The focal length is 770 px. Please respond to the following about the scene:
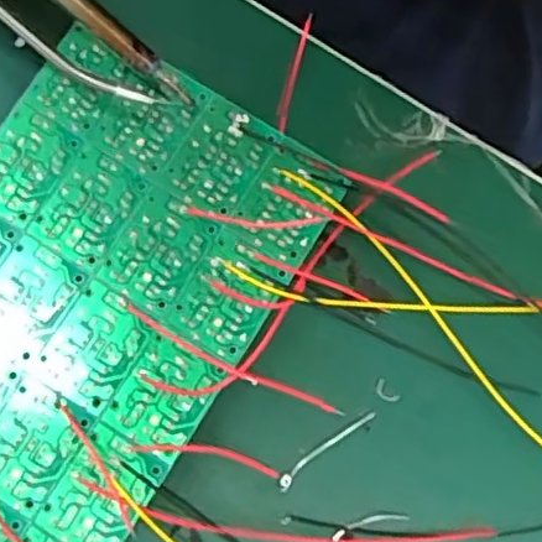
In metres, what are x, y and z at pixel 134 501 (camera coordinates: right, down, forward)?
(-0.040, 0.067, 0.220)

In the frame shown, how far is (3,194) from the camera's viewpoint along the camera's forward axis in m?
0.23

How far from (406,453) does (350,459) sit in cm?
1.7

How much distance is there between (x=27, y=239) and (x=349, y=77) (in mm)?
119

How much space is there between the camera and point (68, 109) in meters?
0.24

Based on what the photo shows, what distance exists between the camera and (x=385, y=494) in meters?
0.24

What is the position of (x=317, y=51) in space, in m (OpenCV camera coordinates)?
(0.015, -0.074, 0.265)

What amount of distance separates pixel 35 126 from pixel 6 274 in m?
0.05

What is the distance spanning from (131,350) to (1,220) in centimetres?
5.7

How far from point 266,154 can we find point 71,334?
0.08 meters

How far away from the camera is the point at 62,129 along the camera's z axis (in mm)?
240

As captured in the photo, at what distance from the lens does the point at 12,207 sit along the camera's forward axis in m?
0.23

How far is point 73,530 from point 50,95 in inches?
5.26

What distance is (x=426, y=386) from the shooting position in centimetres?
24.7

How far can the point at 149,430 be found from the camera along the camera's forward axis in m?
0.23

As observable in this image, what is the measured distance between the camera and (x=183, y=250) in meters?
0.24

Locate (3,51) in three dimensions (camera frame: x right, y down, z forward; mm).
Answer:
(-91, -75, 257)

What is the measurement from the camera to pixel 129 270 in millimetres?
233
